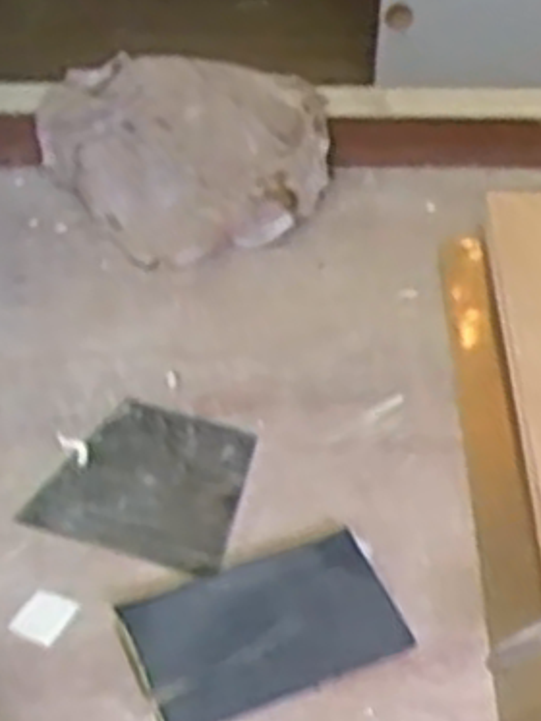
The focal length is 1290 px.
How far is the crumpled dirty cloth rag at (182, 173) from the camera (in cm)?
79.0
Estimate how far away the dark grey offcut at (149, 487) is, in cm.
63.5
